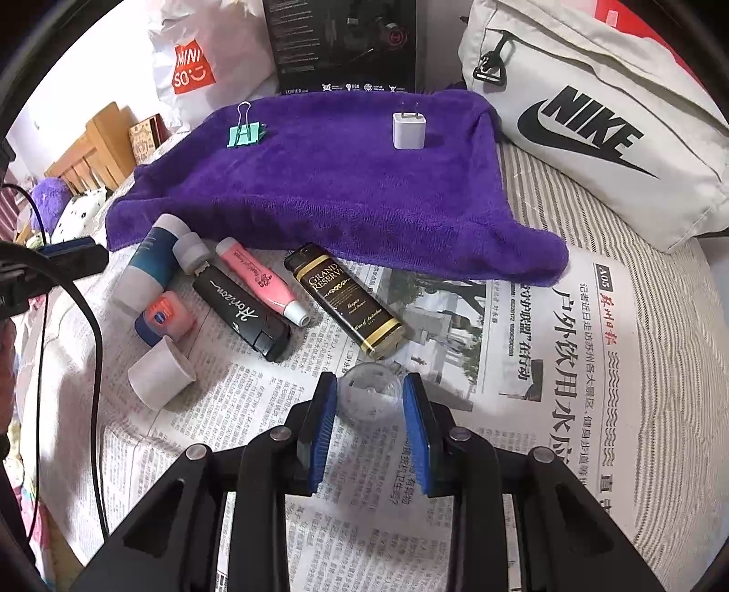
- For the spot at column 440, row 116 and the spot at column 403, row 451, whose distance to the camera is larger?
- The spot at column 440, row 116
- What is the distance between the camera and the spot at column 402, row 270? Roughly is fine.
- 159 mm
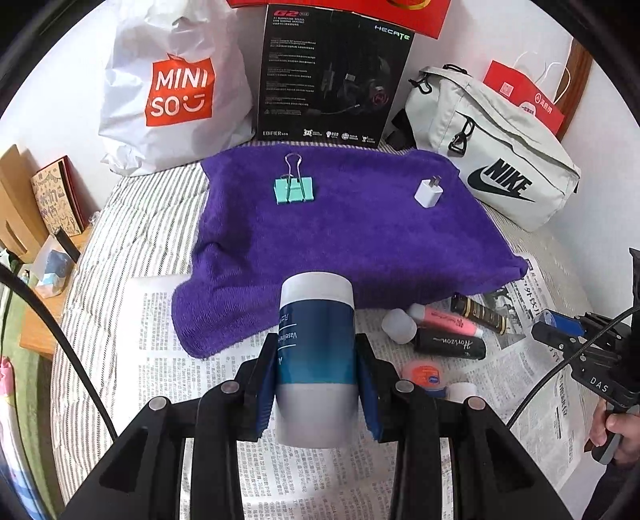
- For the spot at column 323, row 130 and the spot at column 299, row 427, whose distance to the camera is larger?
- The spot at column 323, row 130
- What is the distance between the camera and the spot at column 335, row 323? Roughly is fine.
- 98 mm
